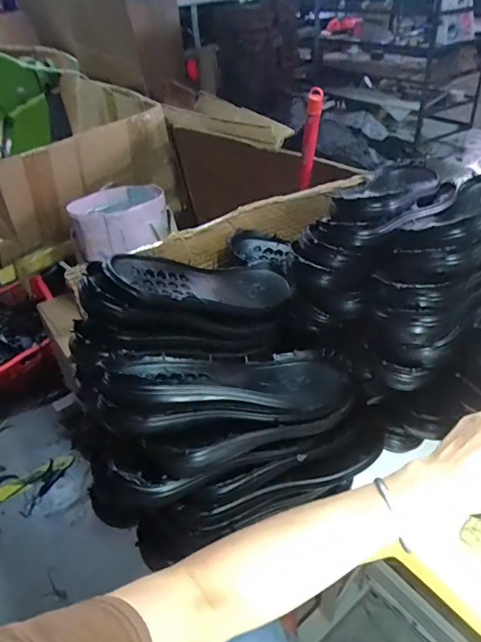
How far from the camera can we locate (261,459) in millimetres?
475

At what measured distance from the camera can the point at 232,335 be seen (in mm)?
573

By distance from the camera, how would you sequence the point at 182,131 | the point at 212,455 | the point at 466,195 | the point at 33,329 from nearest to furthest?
the point at 212,455, the point at 466,195, the point at 182,131, the point at 33,329

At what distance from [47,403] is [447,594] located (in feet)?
6.365

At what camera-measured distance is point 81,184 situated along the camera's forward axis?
3.701 feet

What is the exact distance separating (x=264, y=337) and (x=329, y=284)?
0.110m

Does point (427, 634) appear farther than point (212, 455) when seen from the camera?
Yes

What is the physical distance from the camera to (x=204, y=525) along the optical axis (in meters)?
0.471

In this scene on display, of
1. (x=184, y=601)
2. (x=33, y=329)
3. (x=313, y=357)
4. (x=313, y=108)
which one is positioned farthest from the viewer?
(x=33, y=329)

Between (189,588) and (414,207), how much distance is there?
18.51 inches

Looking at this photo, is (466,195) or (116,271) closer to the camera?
(116,271)

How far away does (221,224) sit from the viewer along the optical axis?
699 millimetres

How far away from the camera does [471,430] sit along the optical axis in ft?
1.252

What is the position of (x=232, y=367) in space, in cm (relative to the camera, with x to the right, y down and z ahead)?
(-0.9, 5.3, 53.6)

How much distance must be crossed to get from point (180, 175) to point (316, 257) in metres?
0.876

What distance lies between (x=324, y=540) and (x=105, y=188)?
105.9 cm

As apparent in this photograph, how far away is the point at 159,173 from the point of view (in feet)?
4.305

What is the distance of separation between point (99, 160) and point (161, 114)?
0.213 m

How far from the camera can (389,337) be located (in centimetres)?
46.2

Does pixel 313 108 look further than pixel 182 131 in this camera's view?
No

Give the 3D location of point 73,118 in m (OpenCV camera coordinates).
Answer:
(-0.639, -0.776, 1.784)

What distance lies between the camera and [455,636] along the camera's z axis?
3.254 feet

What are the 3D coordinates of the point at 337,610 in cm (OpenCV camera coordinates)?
(23.6, 70.4, 113.0)
